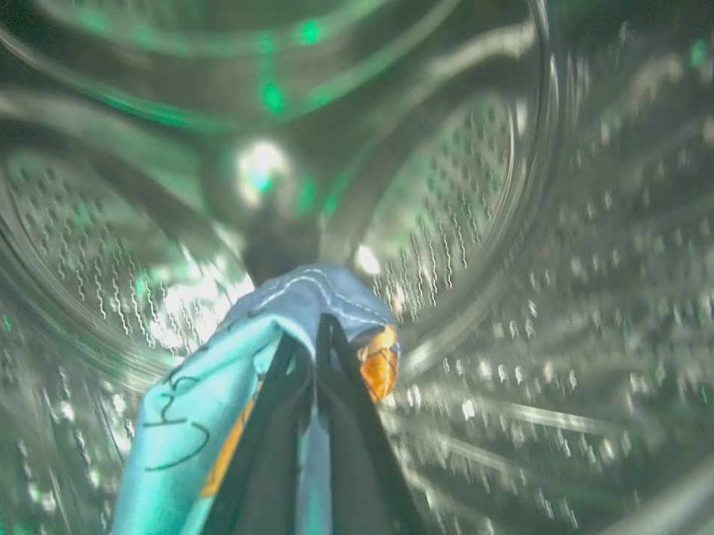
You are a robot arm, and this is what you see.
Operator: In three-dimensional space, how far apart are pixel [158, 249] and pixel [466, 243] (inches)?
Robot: approx. 11.8 in
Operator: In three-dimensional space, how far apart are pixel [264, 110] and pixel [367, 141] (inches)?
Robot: approx. 3.6 in
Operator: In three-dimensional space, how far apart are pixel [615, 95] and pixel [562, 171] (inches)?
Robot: approx. 2.8 in
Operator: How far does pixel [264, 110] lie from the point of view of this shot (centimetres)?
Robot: approx. 29.9 cm
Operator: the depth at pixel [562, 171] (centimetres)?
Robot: approx. 33.2 cm
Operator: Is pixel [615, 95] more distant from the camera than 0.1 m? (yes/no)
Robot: yes
